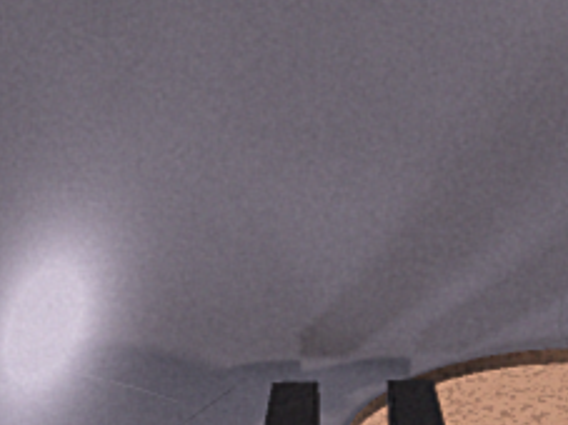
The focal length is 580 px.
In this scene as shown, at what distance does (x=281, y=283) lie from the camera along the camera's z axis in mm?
114

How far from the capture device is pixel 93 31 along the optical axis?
81 mm

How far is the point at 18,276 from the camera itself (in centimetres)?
11.6

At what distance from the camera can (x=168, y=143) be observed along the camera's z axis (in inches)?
3.63

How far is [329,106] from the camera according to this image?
8.6 cm

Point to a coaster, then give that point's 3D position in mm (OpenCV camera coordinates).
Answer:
(541, 423), at (68, 56, 144)

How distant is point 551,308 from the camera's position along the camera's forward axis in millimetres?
116

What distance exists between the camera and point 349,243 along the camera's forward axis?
0.105m

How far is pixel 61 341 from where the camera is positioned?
0.431 feet
